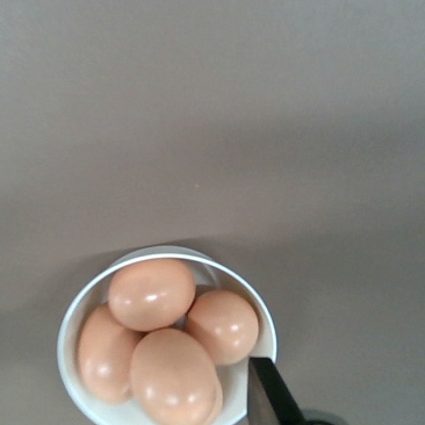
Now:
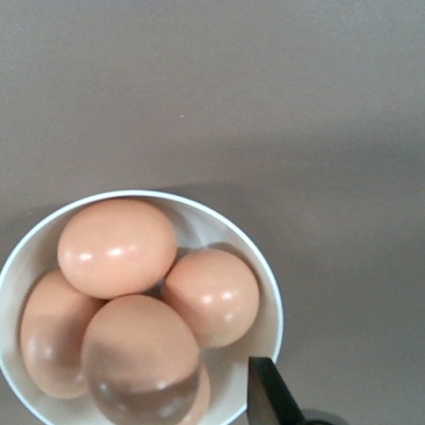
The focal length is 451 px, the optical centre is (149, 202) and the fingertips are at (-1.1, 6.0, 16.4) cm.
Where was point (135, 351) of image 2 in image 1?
[169, 373]
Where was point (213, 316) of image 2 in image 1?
[224, 343]
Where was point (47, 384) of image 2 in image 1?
[99, 393]
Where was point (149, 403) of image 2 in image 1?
[181, 410]
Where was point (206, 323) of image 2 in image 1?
[219, 348]
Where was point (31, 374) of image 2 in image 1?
[88, 385]
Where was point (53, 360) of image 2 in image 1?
[105, 376]
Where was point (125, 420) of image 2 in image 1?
[165, 422]
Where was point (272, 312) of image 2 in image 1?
[268, 338]
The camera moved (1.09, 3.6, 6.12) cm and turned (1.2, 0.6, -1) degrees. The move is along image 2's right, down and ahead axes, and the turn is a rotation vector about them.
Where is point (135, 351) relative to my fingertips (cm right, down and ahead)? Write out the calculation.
Same point in image 1: (169, 373)
Lens distortion: small
With the camera's turn undone = (169, 373) rotated by (-1.2, -0.6, 1) degrees = (161, 384)
Disparity in y = 384 − 351 = 33 px
Pixels from centre = 384 − 202 = 182 px
Depth = (focal length × move down − pixels from centre × move ahead) / disparity = (451 × 3.6 − 182 × 6.12) / 33 = (1623.6 − 1113.84) / 33 = 509.76 / 33 = 15.4 cm
Right of the camera = (x − centre x) × depth / focal length = (135 − 149) × 15.4 / 451 = -0.5 cm
Down from the camera = (y − centre y) × depth / focal length = (351 − 202) × 15.4 / 451 = 5.1 cm
Offset = (right, down, depth) − fingertips = (-0.5, 5.1, 15.4) − (-1.1, 6.0, 16.4) = (0.6, -0.9, -1.0) cm
Between the fingers? yes
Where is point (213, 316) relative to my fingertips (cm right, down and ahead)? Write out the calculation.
Same point in image 1: (224, 343)
Lens distortion: small
With the camera's turn undone = (224, 343) rotated by (-1.2, -0.6, 1) degrees = (217, 354)
Disparity in y = 354 − 316 = 38 px
Pixels from centre = 354 − 202 = 152 px
Depth = (focal length × move down − pixels from centre × move ahead) / disparity = (451 × 3.6 − 152 × 6.12) / 38 = (1623.6 − 930.24) / 38 = 693.36 / 38 = 18.2 cm
Right of the camera = (x − centre x) × depth / focal length = (213 − 149) × 18.2 / 451 = 2.6 cm
Down from the camera = (y − centre y) × depth / focal length = (316 − 202) × 18.2 / 451 = 4.6 cm
Offset = (right, down, depth) − fingertips = (2.6, 4.6, 18.2) − (-1.1, 6.0, 16.4) = (3.7, -1.4, 1.8) cm
Between the fingers? no
